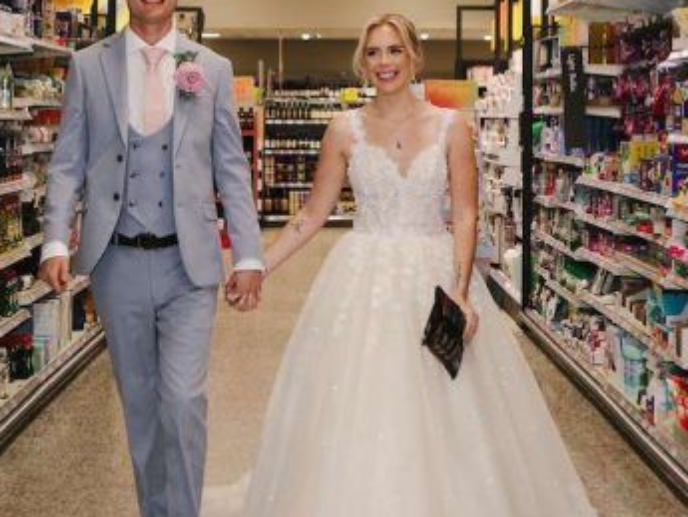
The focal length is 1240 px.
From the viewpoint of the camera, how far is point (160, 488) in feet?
12.1

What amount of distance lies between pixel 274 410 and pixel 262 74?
18.2 metres

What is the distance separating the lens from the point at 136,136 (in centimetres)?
352

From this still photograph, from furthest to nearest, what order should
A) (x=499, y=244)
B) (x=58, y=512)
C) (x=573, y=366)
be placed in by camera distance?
(x=499, y=244)
(x=573, y=366)
(x=58, y=512)

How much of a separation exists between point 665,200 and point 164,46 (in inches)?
98.8

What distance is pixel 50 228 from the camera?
11.5 feet

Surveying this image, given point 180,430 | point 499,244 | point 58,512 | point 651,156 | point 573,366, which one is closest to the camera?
point 180,430

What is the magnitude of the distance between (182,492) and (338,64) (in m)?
19.7

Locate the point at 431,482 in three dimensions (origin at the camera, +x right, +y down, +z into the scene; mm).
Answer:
(244, 621, 3424)

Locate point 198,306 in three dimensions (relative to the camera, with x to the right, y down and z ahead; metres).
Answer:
(-0.42, 0.14, 3.54)

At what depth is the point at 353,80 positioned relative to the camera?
2047cm

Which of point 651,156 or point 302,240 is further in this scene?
point 651,156

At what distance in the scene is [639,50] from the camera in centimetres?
627

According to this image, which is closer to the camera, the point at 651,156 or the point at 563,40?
the point at 651,156

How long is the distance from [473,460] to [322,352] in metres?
0.54

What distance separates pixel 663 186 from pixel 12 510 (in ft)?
9.98

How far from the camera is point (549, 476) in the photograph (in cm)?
380

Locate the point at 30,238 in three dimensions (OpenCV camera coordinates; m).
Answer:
(-1.65, -0.10, 6.54)

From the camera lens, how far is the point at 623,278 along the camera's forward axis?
6.54m

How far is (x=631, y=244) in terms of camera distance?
648cm

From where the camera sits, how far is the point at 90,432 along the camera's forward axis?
5.76 metres

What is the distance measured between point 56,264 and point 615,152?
13.6 feet

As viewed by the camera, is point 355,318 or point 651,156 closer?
point 355,318
